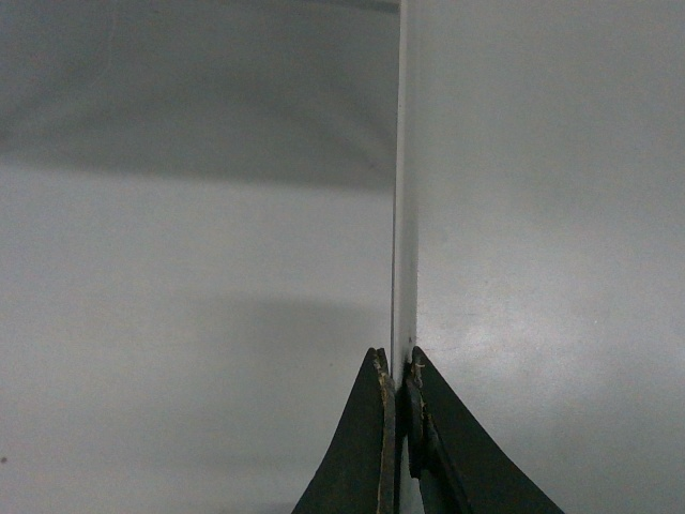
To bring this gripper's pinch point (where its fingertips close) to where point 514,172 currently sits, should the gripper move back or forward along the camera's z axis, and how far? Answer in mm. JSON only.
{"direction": "forward", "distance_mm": 24}

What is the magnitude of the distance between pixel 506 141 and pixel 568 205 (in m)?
0.03

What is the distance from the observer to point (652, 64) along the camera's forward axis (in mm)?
159

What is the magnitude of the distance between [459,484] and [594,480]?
6.6cm

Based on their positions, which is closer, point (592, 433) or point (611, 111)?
point (592, 433)

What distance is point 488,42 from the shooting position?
0.462 ft

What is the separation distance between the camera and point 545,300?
0.12 m

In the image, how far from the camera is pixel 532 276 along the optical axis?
11.9 centimetres

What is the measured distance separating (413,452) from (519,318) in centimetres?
5.0

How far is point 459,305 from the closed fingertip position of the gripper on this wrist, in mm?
28

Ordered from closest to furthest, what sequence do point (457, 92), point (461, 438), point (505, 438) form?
1. point (461, 438)
2. point (505, 438)
3. point (457, 92)

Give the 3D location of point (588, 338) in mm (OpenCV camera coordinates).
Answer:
(62, 20, 115)

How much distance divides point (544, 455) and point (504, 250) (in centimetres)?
5.4

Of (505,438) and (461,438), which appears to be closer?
(461,438)

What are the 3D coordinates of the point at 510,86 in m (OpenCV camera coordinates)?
(0.049, -0.056, 0.135)

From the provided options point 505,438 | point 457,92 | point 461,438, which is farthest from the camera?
point 457,92

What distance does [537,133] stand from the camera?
5.06 inches

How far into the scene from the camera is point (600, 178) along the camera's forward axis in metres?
0.13

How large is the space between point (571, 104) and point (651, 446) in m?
0.10

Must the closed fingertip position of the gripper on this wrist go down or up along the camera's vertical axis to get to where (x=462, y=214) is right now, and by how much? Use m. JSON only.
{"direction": "up", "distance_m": 0.037}

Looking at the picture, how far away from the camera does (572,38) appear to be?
15.2 cm

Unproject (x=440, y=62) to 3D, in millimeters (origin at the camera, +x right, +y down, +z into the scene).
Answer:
(28, -65, 138)

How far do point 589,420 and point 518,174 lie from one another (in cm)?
6.9

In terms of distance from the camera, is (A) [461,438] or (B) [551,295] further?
(B) [551,295]

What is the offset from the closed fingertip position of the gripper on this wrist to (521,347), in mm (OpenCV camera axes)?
(35, -1, 13)

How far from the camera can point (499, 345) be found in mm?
113

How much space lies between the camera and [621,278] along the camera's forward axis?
0.397ft
